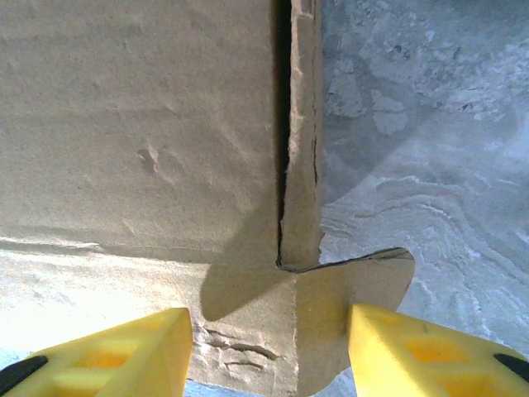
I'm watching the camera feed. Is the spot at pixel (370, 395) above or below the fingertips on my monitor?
In the shot, the spot at pixel (370, 395) is below the fingertips.
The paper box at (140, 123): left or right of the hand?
I'm going with left.
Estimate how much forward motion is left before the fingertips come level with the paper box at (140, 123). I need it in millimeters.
Estimated 18 mm.
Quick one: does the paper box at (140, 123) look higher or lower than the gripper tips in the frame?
In the frame, the paper box at (140, 123) appears higher than the gripper tips.
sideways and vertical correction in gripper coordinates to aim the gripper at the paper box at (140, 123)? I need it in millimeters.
The gripper should go 35 mm left and 53 mm up.
